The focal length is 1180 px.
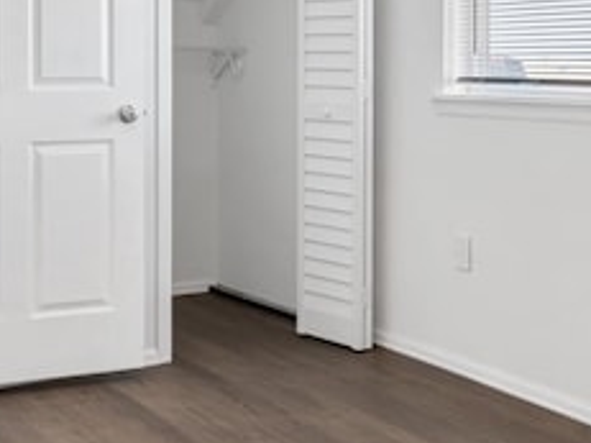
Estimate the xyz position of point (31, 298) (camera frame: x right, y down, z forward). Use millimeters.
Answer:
(-895, 258, 4062)

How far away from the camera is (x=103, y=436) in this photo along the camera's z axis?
11.7 feet

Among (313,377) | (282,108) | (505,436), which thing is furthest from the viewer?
(282,108)

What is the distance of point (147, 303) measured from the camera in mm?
4396

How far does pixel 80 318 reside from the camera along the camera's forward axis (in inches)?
163

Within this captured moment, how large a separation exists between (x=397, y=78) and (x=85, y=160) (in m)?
1.21

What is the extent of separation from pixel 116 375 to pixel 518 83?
5.74ft

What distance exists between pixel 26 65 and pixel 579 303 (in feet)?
6.46

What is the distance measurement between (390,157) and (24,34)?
1448mm

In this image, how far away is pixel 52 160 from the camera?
4.04m

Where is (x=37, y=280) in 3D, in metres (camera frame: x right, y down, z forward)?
(-0.88, 0.20, 4.07)

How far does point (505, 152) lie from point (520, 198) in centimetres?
17

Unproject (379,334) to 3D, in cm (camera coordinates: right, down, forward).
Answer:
(33, 44, 465)

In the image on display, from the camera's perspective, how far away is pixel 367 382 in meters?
4.14

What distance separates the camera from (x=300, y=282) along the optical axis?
15.7ft

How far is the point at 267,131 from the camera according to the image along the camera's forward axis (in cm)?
537

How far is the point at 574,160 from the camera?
11.9ft

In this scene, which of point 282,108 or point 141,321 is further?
point 282,108

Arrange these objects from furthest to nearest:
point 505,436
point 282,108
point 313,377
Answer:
point 282,108, point 313,377, point 505,436

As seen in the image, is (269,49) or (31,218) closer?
(31,218)

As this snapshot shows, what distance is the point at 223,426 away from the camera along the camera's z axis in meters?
3.67

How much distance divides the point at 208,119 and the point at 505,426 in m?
2.54
